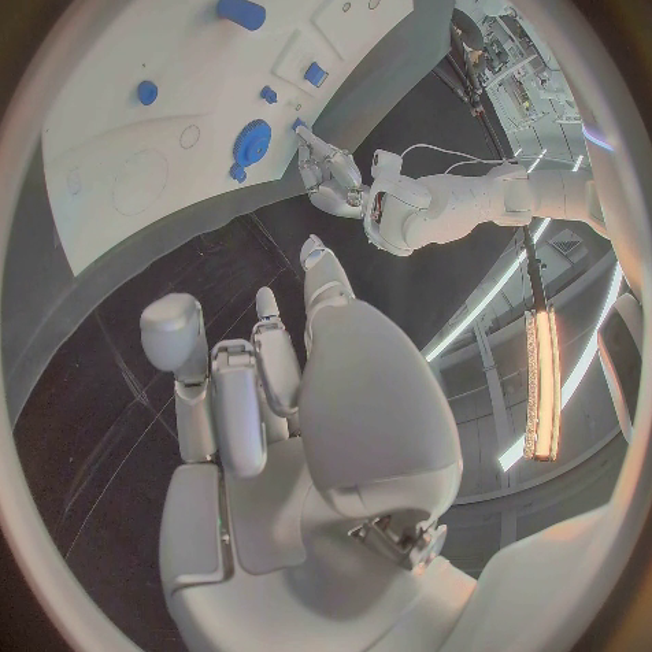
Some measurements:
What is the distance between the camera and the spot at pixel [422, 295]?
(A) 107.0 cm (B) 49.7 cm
(A) 107.0 cm
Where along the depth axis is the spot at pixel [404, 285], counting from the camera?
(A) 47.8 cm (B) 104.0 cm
(B) 104.0 cm
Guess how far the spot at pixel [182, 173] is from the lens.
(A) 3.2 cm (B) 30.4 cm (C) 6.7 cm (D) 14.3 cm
(D) 14.3 cm
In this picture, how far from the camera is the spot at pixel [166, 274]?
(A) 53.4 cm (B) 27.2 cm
(A) 53.4 cm
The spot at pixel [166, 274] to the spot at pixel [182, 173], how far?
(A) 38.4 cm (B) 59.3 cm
(B) 59.3 cm
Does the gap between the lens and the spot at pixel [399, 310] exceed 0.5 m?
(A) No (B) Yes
(B) Yes
